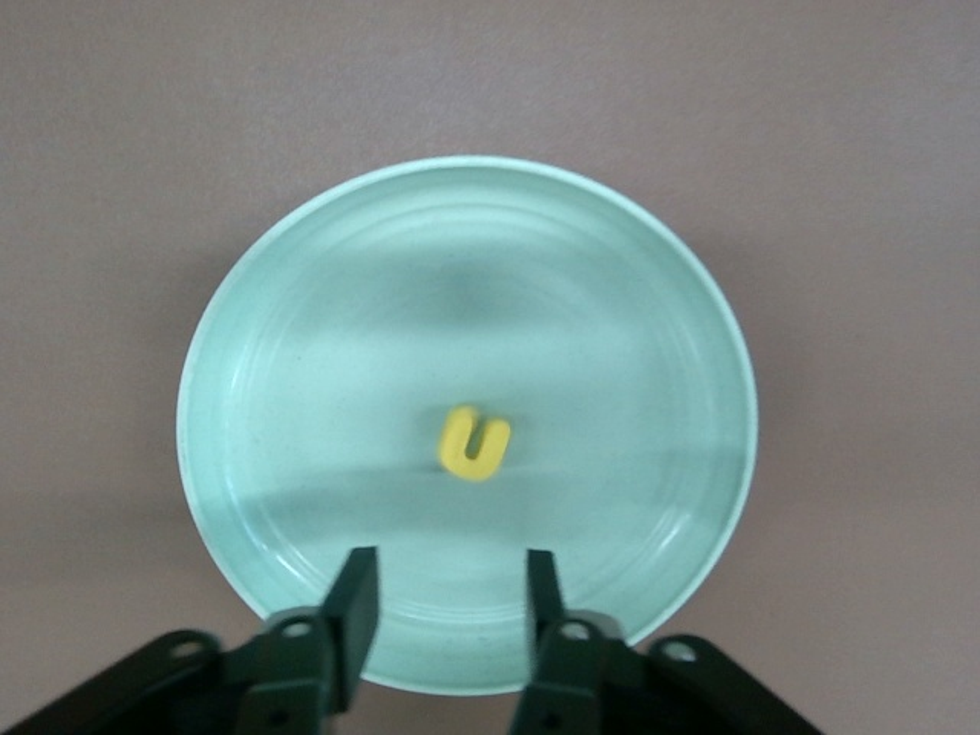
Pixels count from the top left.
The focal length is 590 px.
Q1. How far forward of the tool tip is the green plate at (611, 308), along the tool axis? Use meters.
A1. 0.059 m

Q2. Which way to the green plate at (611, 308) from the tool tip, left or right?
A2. right

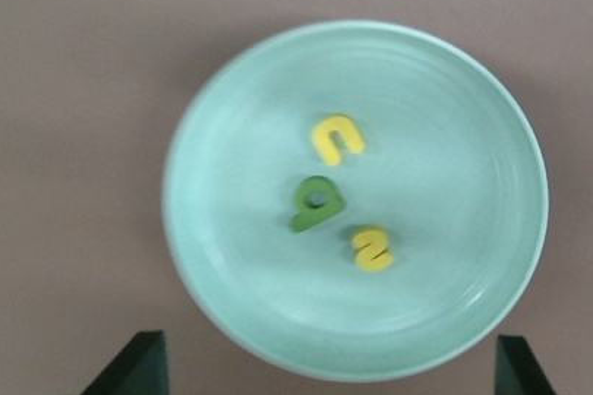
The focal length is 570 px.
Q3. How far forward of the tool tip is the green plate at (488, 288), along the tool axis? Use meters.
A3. 0.145 m

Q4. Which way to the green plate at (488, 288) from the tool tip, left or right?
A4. right

